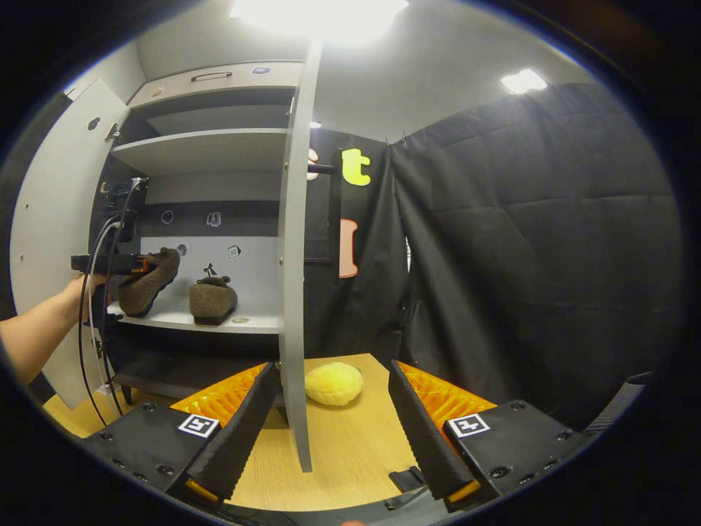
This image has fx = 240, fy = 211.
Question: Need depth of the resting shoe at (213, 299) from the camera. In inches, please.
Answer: The resting shoe at (213, 299) is at a depth of 14.8 in.

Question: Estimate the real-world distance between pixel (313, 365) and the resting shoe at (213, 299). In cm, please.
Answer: The segment joining pixel (313, 365) and the resting shoe at (213, 299) has a length of 73.7 cm.

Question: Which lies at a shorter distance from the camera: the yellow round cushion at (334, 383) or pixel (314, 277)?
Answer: Out of the yellow round cushion at (334, 383) and pixel (314, 277), closest to the camera is the yellow round cushion at (334, 383).

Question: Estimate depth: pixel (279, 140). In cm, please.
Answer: Pixel (279, 140) has a depth from the camera of 44.7 cm.

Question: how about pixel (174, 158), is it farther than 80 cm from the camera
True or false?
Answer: False.

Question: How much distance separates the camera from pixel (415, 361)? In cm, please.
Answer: Pixel (415, 361) appears at a camera distance of 100.6 cm.

